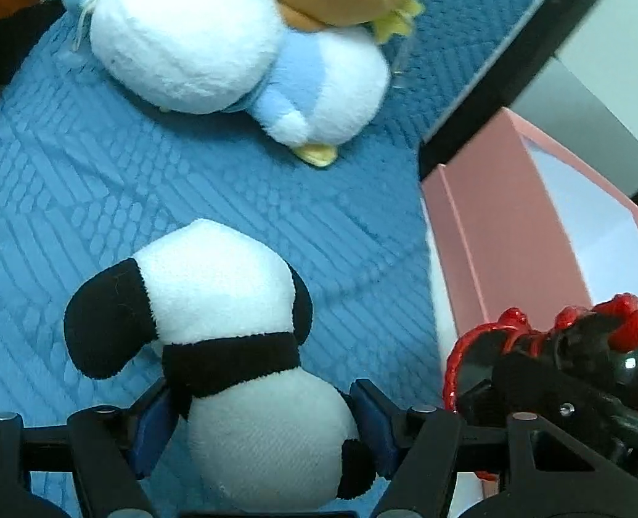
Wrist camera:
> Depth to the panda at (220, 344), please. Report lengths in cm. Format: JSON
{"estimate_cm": 12.9}
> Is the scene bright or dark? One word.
Bright
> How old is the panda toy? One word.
Unknown
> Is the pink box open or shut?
The pink box is open.
